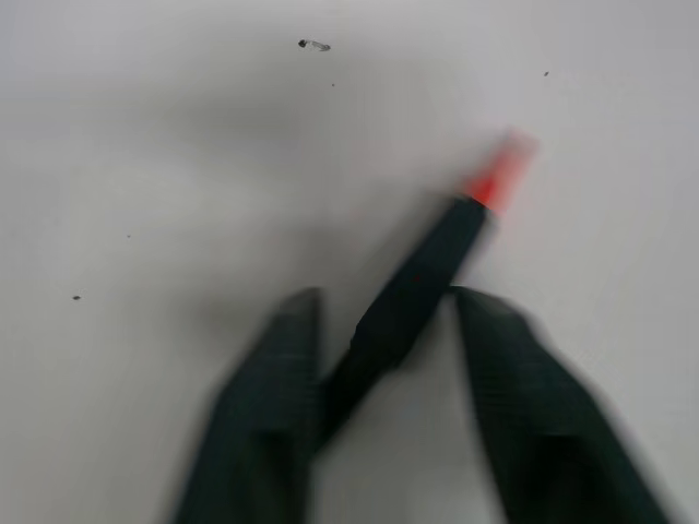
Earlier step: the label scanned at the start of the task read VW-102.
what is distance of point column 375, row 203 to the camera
11.4 cm.

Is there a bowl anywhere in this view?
No, there is no bowl in view.

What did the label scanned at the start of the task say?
The scanned label read VW-102.

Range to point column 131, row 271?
10.6 cm.

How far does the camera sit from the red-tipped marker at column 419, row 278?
10.3 cm.

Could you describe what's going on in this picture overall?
Two dark, blurry gripper fingers reach in from the bottom of the view over a pale, plain surface. Between them is a slim black object with a bright red tip, pointing toward the upper right. A few small dark marks are scattered across the surface.

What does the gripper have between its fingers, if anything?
A slim black object with a red tip

